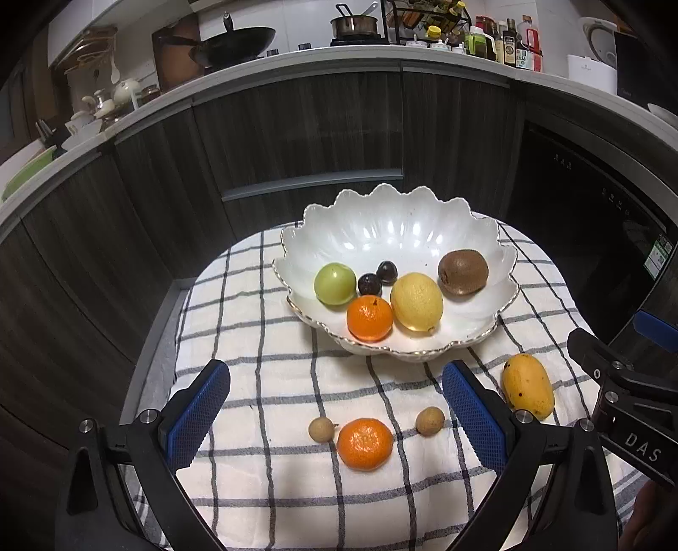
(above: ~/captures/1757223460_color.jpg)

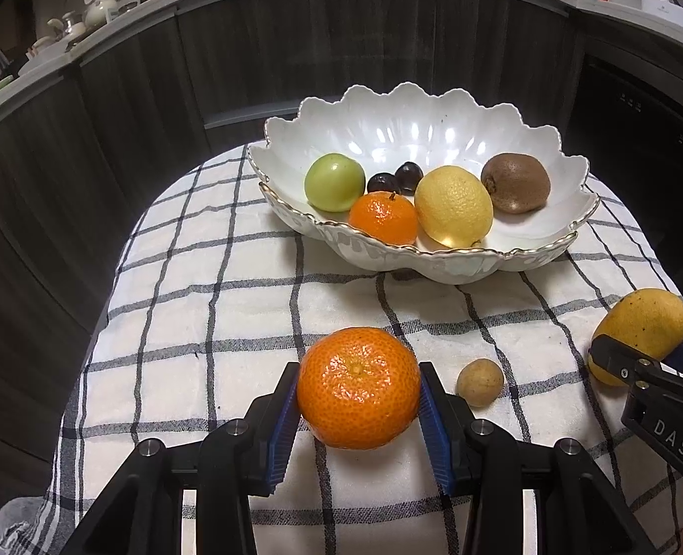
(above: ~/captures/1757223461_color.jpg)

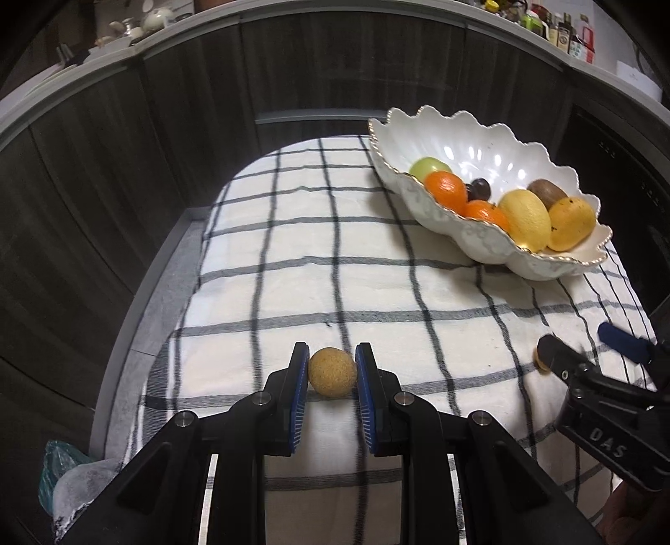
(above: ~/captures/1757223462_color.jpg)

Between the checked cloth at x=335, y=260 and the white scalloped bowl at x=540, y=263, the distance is 16 cm.
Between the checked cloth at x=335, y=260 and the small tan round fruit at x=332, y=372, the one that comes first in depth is the small tan round fruit.
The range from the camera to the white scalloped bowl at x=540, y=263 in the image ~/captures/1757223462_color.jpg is 13 cm.
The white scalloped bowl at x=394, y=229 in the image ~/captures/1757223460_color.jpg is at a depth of 39 cm.
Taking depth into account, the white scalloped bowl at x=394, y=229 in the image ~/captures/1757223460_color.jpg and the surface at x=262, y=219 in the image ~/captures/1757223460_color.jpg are 58 cm apart.
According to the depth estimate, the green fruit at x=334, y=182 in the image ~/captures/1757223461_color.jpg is 22 cm from the camera.
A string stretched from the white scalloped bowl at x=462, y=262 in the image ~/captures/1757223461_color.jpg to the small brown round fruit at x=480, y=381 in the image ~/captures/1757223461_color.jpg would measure 6 cm.
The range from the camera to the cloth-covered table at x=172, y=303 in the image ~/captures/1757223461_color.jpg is 21 cm.
